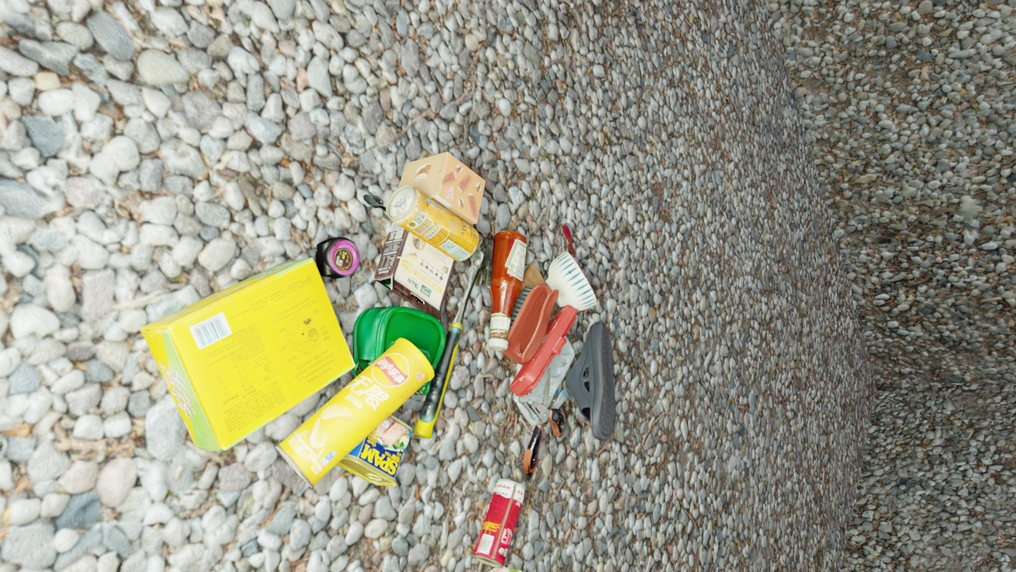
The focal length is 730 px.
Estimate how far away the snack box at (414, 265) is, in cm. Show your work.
Edges: (391, 224), (440, 319)
Physical size parallel to the image plane: about 16.2 cm
Size in the image = sqrt((440 - 391)^2 + (319 - 224)^2) = 107 px
Distance = focal length * physical size / size in the image = 730 * 16.2 / 107 = 110.5 cm
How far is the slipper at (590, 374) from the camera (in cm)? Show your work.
Edges: (593, 323), (601, 440)
Physical size parallel to the image plane: about 23.1 cm
Size in the image = sqrt((601 - 593)^2 + (440 - 323)^2) = 117 px
Distance = focal length * physical size / size in the image = 730 * 23.1 / 117 = 144.1 cm
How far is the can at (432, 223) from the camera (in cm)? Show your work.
Edges: (390, 196), (476, 250)
Physical size parallel to the image plane: about 14.9 cm
Size in the image = sqrt((476 - 390)^2 + (250 - 196)^2) = 102 px
Distance = focal length * physical size / size in the image = 730 * 14.9 / 102 = 106.6 cm
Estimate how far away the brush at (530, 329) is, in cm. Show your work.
Edges: (545, 284), (518, 364)
Physical size parallel to the image plane: about 14.8 cm
Size in the image = sqrt((545 - 518)^2 + (364 - 284)^2) = 84 px
Distance = focal length * physical size / size in the image = 730 * 14.8 / 84 = 128.6 cm
